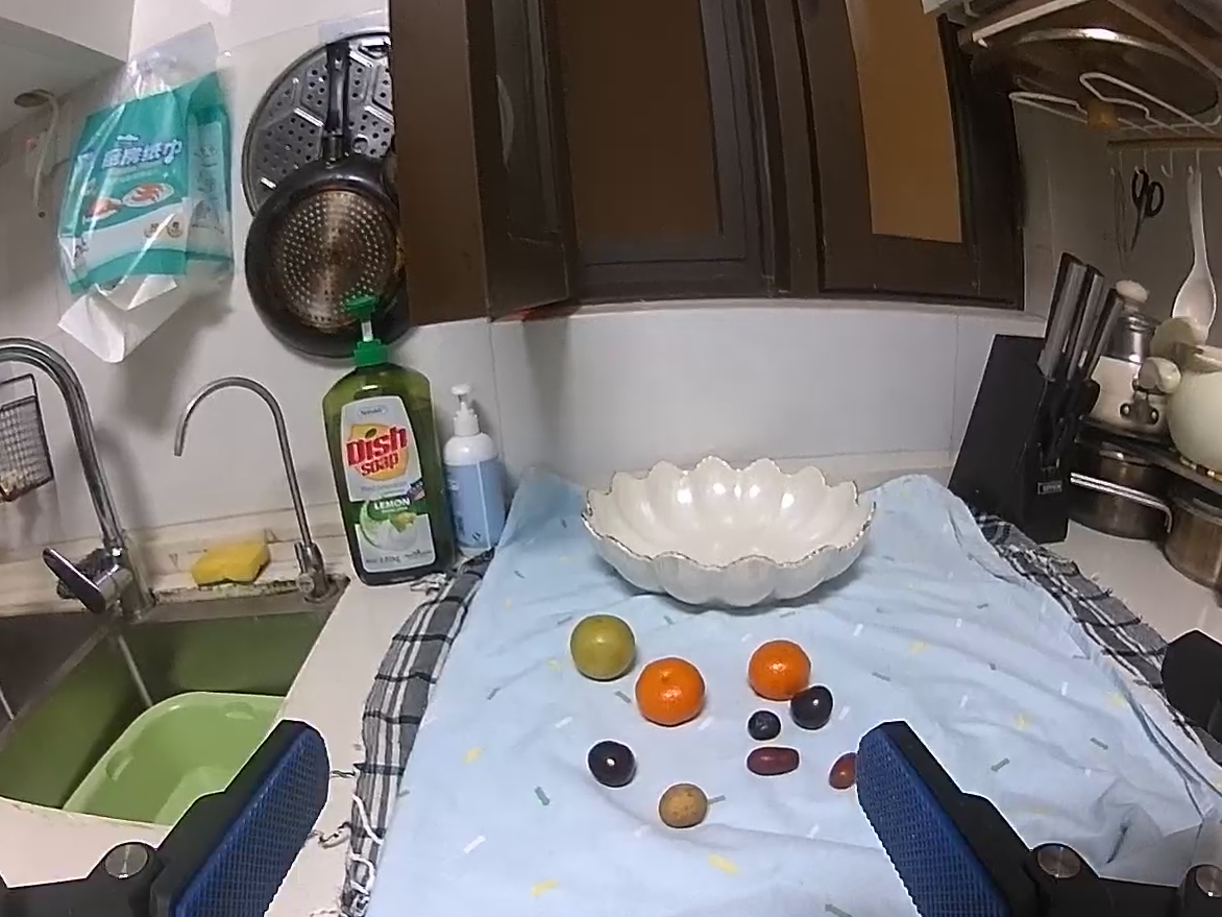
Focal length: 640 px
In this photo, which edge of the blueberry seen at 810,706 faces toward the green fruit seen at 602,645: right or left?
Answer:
Left
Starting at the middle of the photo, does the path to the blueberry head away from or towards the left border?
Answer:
Away from
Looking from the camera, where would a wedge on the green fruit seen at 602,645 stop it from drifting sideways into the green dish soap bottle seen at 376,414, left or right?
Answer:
Left
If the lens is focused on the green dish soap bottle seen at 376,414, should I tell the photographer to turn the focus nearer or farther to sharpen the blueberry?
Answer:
Nearer
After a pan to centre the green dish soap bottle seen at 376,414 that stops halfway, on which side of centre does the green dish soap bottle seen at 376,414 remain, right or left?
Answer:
Left
